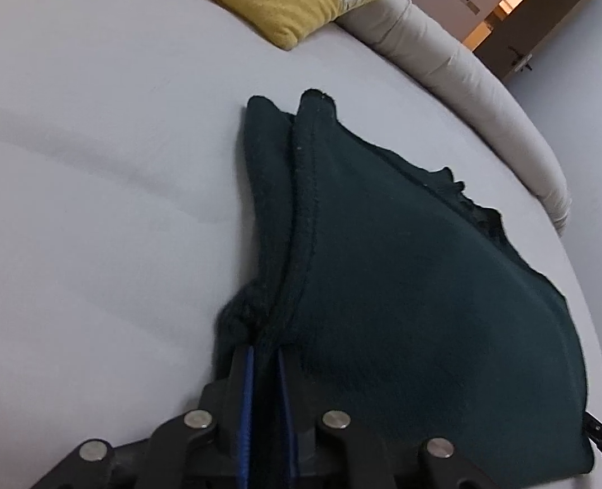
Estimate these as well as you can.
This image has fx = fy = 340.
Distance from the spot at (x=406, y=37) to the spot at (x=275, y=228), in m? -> 0.658 metres
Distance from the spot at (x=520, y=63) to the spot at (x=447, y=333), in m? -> 2.277 metres
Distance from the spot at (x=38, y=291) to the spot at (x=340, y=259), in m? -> 0.125 metres
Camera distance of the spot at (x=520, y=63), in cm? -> 158.2 centimetres
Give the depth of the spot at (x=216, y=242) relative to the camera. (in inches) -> 5.4 inches
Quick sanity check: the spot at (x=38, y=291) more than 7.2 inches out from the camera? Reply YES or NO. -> NO
